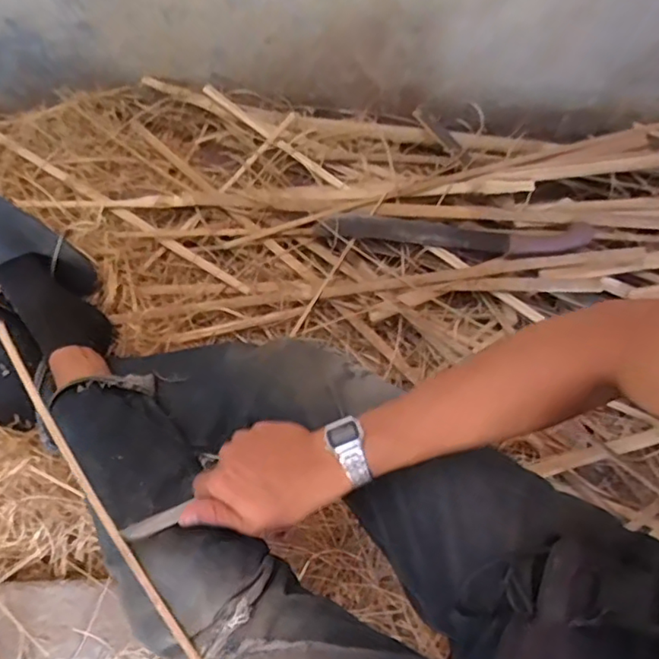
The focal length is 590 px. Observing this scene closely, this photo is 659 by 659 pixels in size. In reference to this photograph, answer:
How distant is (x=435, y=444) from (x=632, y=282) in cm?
60.8

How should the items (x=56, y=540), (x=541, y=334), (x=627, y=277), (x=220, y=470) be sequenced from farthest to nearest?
(x=627, y=277), (x=56, y=540), (x=220, y=470), (x=541, y=334)

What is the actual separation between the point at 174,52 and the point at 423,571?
2.944 ft

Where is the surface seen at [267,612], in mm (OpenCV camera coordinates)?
(-51, 233, 457)

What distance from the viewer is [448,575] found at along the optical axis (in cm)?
51.9

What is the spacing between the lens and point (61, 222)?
0.940m

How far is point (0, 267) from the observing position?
0.789 metres

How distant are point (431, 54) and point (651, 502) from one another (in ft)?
2.487

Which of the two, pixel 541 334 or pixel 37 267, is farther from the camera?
pixel 37 267

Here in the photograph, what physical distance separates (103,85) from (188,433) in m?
0.682

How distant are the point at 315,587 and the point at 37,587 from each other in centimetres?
35.6

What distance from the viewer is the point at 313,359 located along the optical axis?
63.1 centimetres

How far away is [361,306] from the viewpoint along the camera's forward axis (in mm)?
878

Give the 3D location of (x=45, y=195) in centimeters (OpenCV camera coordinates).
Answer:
(-44.6, -20.3, 94.4)

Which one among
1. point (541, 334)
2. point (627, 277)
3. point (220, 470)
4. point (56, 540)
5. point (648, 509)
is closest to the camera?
point (541, 334)

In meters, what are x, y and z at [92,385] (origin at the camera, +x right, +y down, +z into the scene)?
(-0.285, 0.071, 0.695)

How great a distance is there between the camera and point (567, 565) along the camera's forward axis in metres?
0.362

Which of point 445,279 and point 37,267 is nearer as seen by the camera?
point 37,267

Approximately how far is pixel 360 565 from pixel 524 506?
317 millimetres

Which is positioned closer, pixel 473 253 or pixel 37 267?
pixel 37 267

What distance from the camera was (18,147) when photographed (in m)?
0.990

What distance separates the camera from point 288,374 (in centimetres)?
61.8

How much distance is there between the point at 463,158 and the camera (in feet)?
3.199
